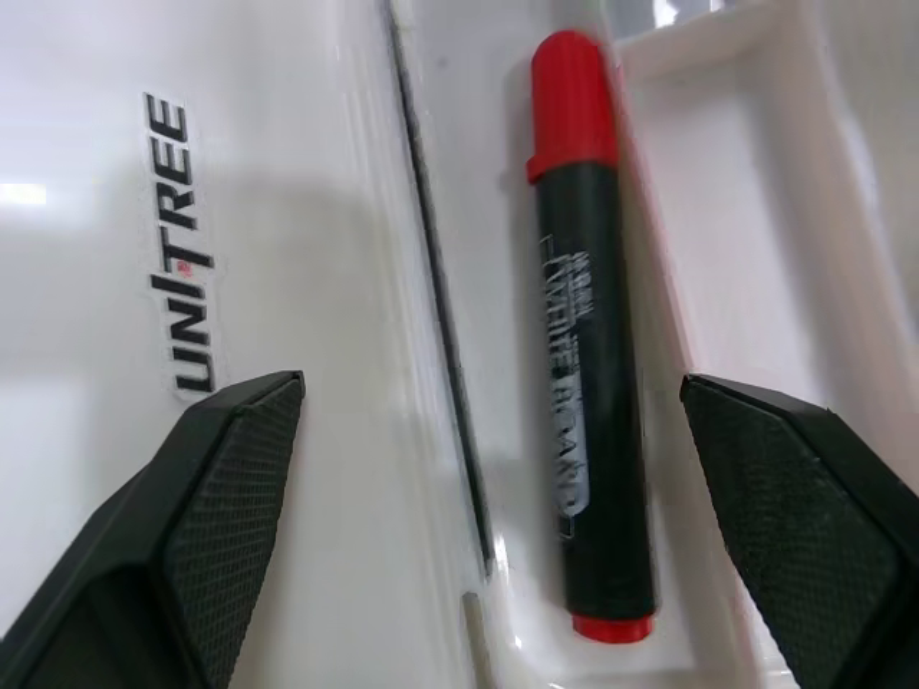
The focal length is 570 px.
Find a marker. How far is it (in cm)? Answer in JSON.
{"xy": [572, 171], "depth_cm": 11.3}
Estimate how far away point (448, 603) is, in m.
0.113
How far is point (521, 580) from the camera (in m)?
0.121
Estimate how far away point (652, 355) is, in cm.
11.9
